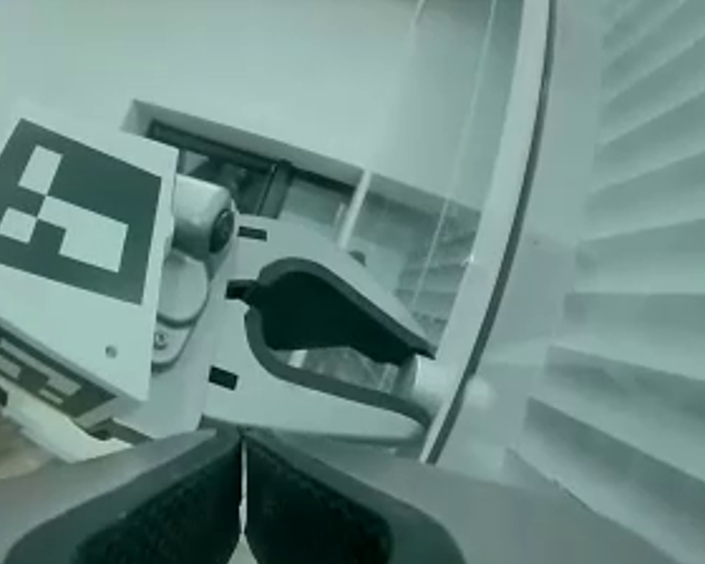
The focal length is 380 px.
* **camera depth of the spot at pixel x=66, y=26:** 62.0 in
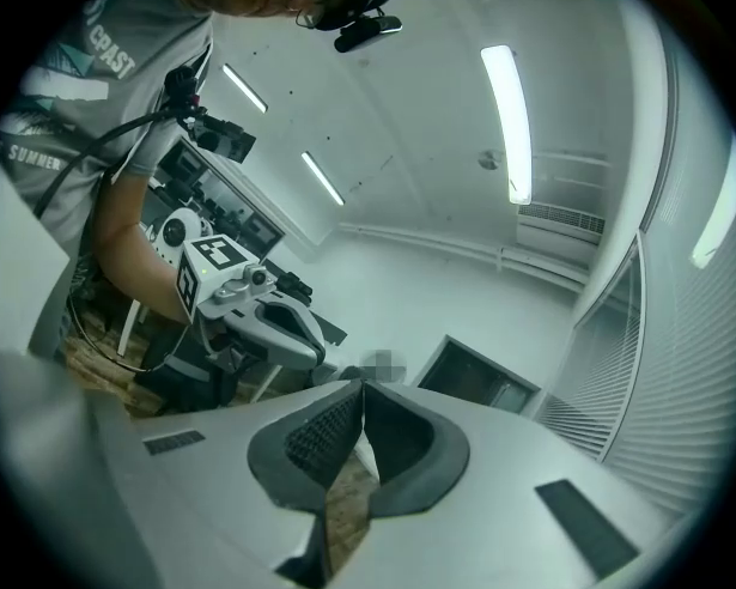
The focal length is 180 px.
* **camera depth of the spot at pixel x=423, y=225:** 135.9 in
